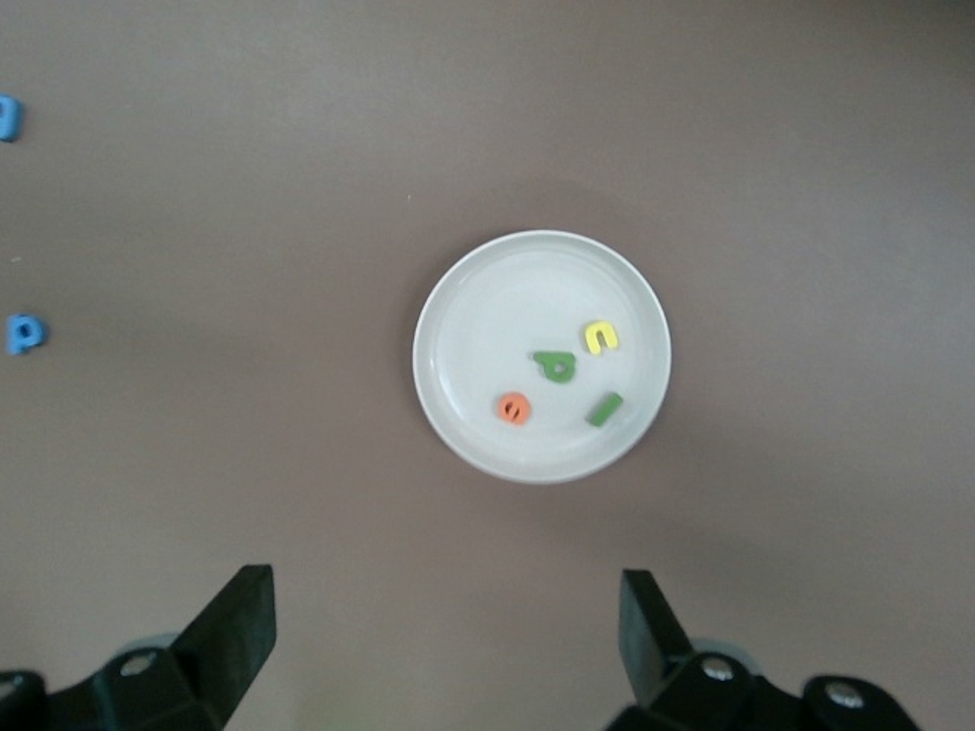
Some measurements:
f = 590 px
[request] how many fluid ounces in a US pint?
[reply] There are 16 US fluid ounces in a US pint.
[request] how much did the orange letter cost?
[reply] Can't tell from a photo
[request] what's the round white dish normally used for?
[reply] Serving or holding food
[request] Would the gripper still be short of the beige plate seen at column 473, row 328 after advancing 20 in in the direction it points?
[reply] no
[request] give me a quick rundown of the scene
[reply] A round white plate sits on a plain brownish-grey surface with a few small colourful pieces on it, in yellow, green and orange. Two blue letter-shaped pieces lie off to the left, one cut off by the edge of the frame. Black gripper fingers show at the bottom left and bottom right.
